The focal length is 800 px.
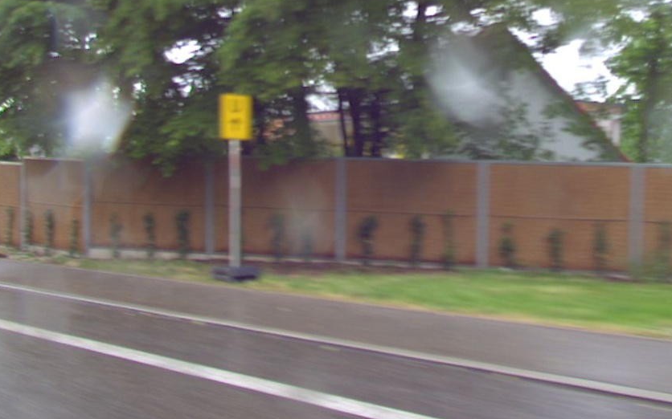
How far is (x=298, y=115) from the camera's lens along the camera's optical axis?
17.0m

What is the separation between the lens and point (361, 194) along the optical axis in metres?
14.0

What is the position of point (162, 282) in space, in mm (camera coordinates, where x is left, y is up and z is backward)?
(2436, -989, -11551)

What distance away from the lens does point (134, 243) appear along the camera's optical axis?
50.3 feet

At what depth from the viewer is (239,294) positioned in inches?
402

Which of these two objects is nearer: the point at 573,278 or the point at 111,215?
the point at 573,278

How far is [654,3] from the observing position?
498 inches

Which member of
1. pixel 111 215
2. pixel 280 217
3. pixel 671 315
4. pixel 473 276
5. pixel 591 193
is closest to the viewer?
pixel 671 315

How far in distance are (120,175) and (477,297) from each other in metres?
8.55

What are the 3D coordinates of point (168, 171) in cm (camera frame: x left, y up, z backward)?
(293, 65, -1430)

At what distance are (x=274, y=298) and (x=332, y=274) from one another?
80.5 inches

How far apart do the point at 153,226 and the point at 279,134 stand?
3.05 meters

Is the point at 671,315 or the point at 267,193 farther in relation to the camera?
the point at 267,193

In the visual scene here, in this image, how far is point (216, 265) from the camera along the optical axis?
45.1 ft

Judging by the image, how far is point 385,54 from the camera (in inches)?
506

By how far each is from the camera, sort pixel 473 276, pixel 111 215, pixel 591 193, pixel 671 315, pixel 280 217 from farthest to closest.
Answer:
pixel 111 215, pixel 280 217, pixel 591 193, pixel 473 276, pixel 671 315

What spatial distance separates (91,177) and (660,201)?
1024 cm

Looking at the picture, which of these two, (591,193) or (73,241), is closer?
(591,193)

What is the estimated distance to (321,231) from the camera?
14280mm

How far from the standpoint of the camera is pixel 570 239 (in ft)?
43.0

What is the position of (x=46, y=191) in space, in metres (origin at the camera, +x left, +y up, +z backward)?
(5.85, 0.37, -16.62)

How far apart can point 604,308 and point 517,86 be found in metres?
16.4

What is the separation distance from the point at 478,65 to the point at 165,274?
596cm
